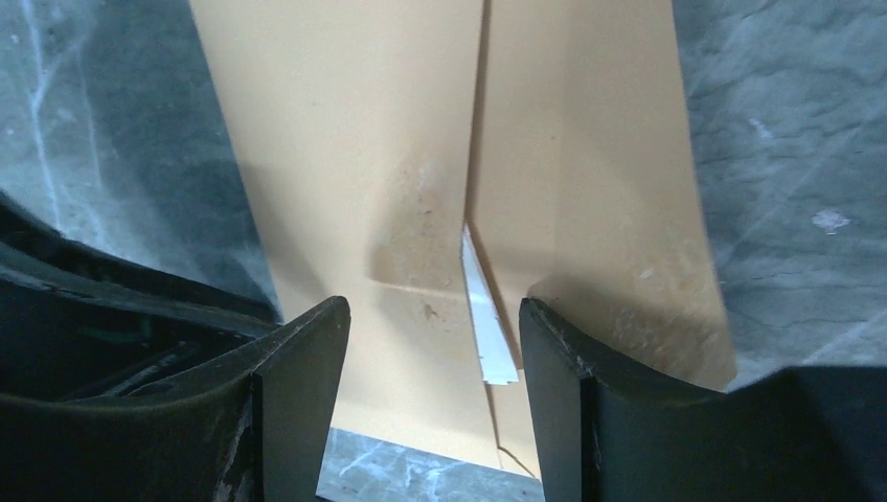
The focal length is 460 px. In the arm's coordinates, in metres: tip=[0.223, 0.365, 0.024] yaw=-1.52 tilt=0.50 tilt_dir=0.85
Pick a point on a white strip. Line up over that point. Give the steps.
White strip: at (489, 315)
Where the gripper would land: (444, 290)
Error right in the picture ≈ 0.016 m
Error up in the picture ≈ -0.008 m
Picture right, in the arm's axes = (cos(yaw), sin(yaw)) = (cos(-1.52), sin(-1.52)) = (0.051, -0.999)
Picture up, in the arm's axes = (-sin(yaw), cos(yaw)) = (0.999, 0.051)
Move = error right · picture right + error up · picture up = 0.016 · (0.051, -0.999) + (-0.008) · (0.999, 0.051) = (-0.007, -0.016) m
New position = tip + move = (0.223, 0.365) + (-0.007, -0.016) = (0.216, 0.349) m
Length of the move = √((-0.007)² + (-0.016)²) = 0.017 m
Lined up before the move (within 0.02 m)? 0.017 < 0.02, so yes
